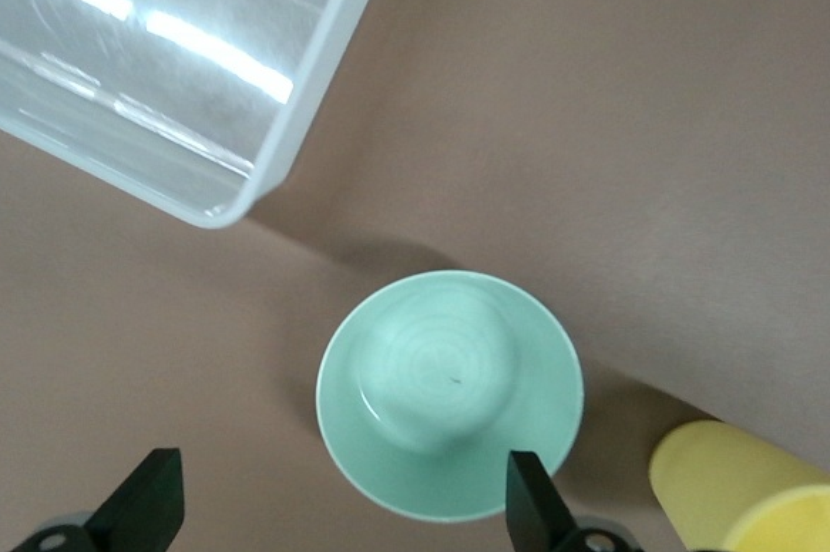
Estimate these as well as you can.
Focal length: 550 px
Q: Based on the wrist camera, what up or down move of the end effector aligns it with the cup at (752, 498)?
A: Down 3.6cm.
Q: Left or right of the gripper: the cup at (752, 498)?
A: Right.
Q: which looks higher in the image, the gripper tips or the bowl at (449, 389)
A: The bowl at (449, 389).
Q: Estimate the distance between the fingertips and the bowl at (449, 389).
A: 13.5cm.
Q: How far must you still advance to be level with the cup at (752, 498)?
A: 5.9cm.
